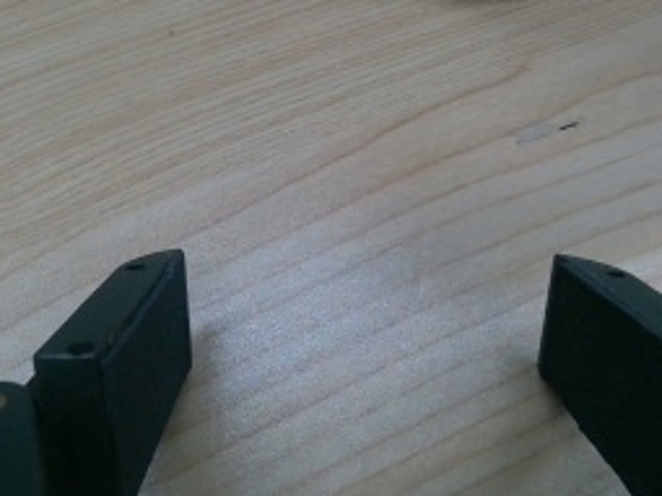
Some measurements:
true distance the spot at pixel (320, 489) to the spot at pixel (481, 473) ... 0.03 m
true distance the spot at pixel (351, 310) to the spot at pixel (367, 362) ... 0.01 m
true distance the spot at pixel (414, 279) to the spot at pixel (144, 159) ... 0.07 m
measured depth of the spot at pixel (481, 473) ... 0.10 m
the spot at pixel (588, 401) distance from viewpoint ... 0.08 m
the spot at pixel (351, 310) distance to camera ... 0.11 m
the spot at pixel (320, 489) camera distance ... 0.09 m
